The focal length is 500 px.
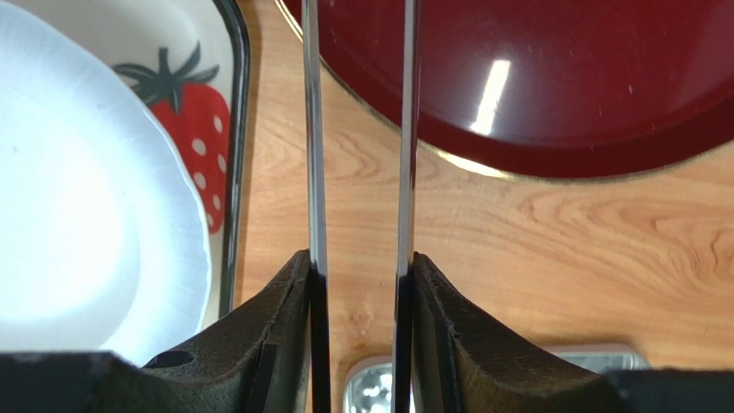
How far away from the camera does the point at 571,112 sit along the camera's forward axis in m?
0.238

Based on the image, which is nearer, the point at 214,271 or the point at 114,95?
the point at 114,95

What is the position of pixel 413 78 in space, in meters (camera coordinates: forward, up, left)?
(0.223, 0.057, -0.020)

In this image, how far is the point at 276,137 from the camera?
9.36 inches

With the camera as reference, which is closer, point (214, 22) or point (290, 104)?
point (214, 22)

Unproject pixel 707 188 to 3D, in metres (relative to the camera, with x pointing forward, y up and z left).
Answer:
(0.265, 0.010, -0.182)

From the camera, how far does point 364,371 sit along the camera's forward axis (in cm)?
28.9

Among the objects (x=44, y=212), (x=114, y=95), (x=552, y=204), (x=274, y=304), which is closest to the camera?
(x=274, y=304)

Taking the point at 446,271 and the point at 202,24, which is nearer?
the point at 202,24

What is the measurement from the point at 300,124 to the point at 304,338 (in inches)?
6.12

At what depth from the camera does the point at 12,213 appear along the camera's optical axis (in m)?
0.231

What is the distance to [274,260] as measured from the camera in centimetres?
26.4

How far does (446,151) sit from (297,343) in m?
0.149

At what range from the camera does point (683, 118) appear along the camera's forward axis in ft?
0.788

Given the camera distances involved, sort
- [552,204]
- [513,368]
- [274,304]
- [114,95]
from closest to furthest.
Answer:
1. [513,368]
2. [274,304]
3. [114,95]
4. [552,204]

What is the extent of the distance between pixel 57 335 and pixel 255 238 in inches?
4.25

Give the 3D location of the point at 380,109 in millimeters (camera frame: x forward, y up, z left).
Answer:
(210, 41, -5)

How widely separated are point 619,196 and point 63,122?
26.5 centimetres

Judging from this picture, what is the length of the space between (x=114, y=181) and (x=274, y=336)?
153mm

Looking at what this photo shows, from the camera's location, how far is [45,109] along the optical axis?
19.4 cm

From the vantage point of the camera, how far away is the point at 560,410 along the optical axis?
0.124 ft

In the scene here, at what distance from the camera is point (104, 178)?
22.2cm
